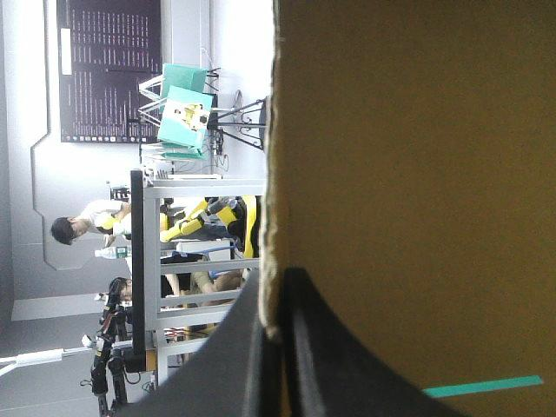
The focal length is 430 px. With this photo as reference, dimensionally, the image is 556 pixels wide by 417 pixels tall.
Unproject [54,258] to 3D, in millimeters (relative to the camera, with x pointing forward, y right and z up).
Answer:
(5480, -2784, -905)

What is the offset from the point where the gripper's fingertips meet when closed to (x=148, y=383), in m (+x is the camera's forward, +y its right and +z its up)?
(2.056, -0.636, -0.957)

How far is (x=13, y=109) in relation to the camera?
5.28 m

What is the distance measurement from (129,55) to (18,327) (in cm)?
362.0

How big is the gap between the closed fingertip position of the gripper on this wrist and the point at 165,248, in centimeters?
352.9

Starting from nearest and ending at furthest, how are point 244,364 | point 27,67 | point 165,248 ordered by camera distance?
point 244,364, point 165,248, point 27,67

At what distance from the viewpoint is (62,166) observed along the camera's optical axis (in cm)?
544.0

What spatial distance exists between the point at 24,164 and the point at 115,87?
146.0 centimetres

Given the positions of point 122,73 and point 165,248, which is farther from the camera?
point 122,73

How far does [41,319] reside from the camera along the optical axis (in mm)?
5417

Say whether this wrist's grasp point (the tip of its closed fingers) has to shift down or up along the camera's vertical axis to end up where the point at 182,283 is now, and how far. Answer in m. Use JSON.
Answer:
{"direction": "down", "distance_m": 0.774}

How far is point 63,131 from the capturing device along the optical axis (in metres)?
5.42

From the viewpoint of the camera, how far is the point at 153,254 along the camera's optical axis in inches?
75.91

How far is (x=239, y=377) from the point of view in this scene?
0.224ft

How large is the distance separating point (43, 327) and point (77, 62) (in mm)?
3268

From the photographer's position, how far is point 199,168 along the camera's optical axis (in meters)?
5.65

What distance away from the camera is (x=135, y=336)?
1.92 metres

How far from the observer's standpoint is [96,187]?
18.192 ft

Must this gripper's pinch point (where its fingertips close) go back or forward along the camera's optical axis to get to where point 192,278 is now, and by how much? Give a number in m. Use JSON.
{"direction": "forward", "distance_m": 3.476}

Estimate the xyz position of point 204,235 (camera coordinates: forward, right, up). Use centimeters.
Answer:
(347.2, -56.7, -39.6)

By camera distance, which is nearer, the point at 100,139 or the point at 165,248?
the point at 165,248

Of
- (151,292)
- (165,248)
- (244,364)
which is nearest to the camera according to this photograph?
(244,364)

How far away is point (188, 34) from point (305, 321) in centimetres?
599.5

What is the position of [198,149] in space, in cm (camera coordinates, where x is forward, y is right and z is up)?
(350.7, -62.2, 30.4)

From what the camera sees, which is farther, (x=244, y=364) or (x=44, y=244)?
(x=44, y=244)

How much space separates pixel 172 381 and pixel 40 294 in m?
6.30

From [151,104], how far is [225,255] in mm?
1391
